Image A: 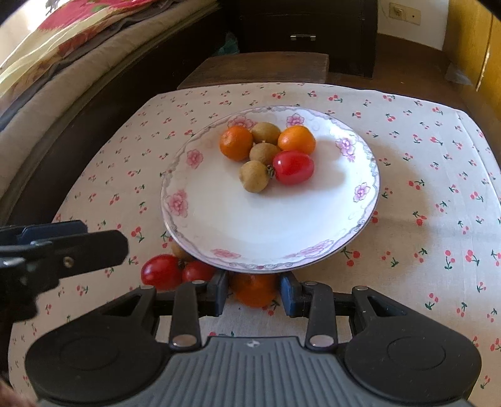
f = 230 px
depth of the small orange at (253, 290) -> 136 mm
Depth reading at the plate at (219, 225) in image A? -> 195 mm
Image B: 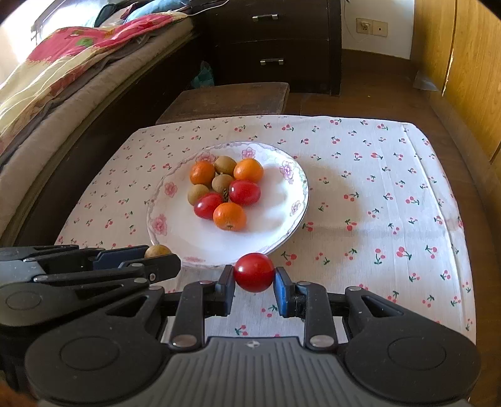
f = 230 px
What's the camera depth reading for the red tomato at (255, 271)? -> 133 mm
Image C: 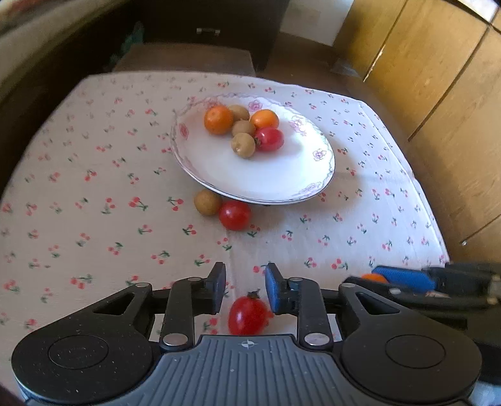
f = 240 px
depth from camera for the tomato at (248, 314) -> 153 mm
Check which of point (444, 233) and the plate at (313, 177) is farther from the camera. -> point (444, 233)
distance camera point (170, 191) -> 227 mm
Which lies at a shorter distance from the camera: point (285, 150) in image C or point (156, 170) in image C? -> point (156, 170) in image C
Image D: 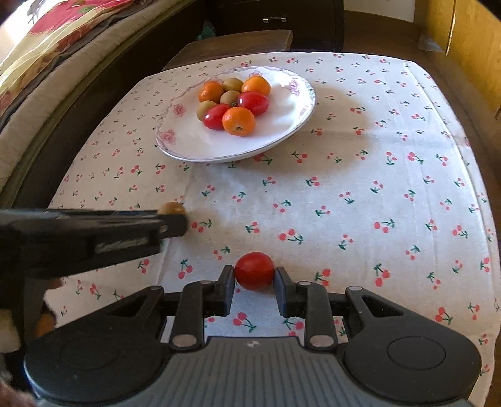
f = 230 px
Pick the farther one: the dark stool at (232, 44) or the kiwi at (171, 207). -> the dark stool
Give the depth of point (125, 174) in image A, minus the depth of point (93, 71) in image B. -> -124 mm
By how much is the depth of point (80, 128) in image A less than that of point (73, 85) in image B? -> 54 mm
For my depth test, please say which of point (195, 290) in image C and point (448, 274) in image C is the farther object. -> point (448, 274) in image C
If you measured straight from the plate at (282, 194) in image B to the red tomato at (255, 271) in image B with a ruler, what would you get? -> 149 mm
